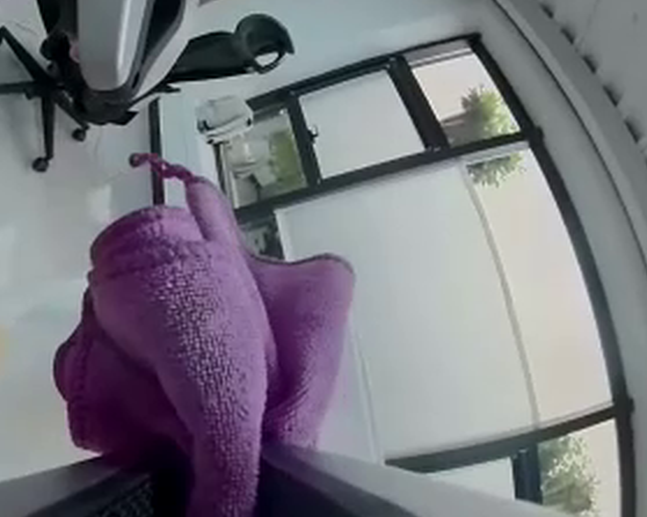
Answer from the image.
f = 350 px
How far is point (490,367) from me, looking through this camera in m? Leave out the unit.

1.95

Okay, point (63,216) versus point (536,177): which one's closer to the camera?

point (63,216)

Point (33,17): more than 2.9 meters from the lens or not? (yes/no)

no

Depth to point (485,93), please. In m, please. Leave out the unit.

2.42

